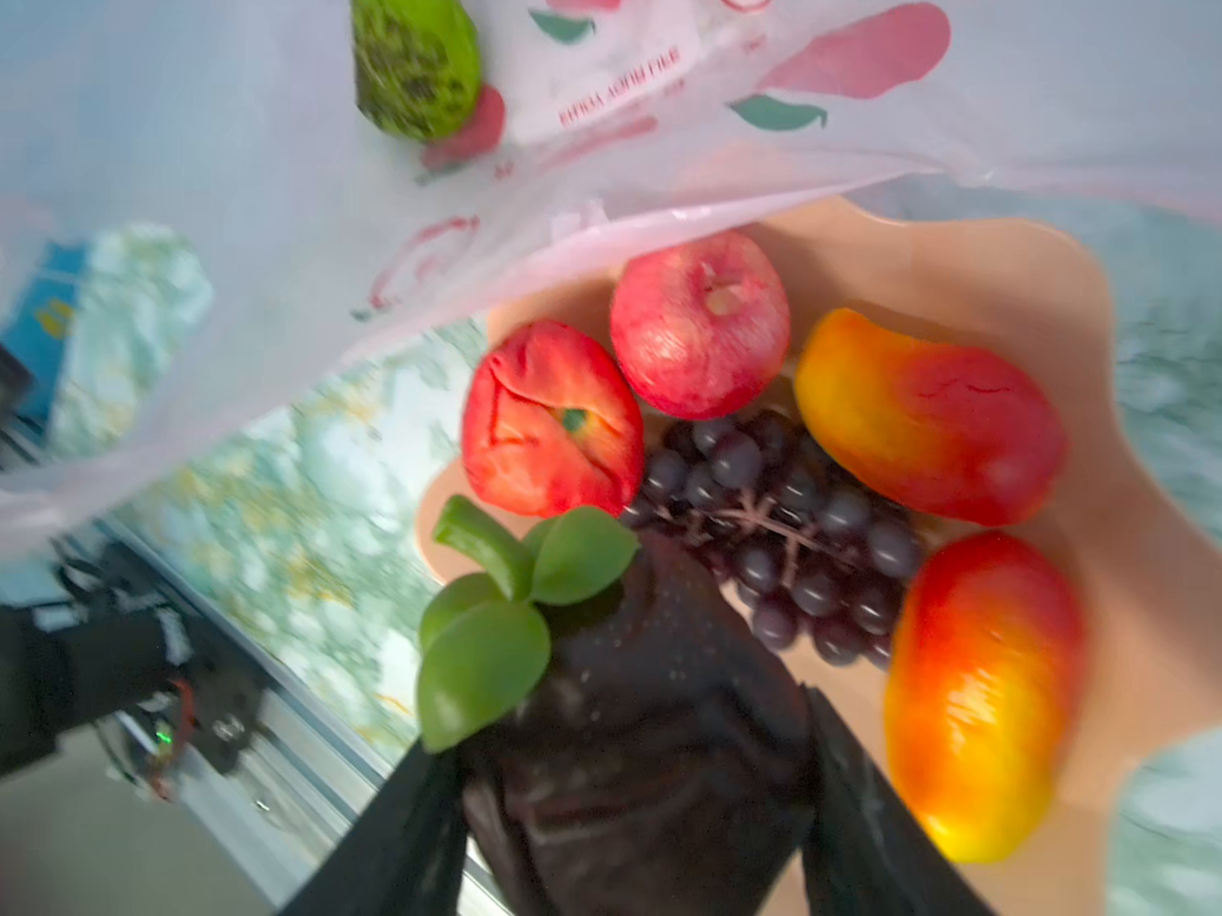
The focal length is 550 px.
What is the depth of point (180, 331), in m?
0.409
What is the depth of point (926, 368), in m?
0.158
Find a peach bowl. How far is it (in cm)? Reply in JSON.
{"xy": [1001, 285], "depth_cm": 15.8}
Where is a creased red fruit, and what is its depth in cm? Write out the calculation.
Pixel: (550, 436)
Endpoints: (462, 418), (641, 418)
Size in pixels = 641 − 462 = 179 px
Physical size ≈ 5.8 cm
Distance = focal length × physical size / size in pixels = 550 × 5.8 / 179 = 17.8 cm
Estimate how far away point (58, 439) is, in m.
0.472
